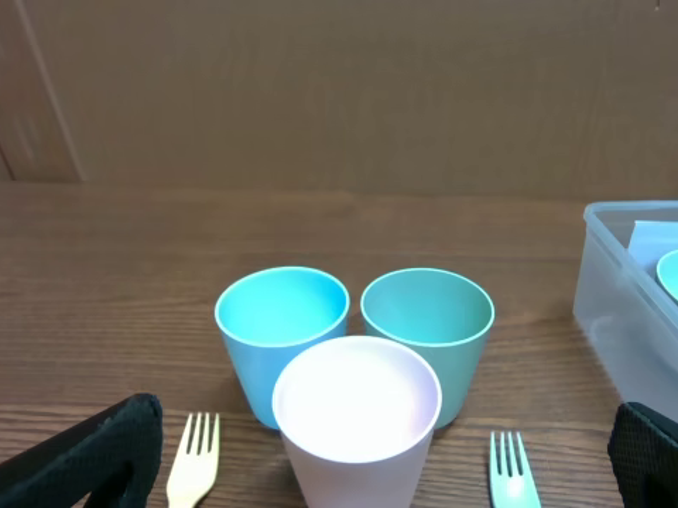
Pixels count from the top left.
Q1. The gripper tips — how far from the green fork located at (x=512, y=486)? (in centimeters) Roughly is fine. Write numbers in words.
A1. Twenty centimetres

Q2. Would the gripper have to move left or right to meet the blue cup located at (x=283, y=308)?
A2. Left

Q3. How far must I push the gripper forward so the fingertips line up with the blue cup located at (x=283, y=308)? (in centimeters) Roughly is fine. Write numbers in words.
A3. Eighteen centimetres

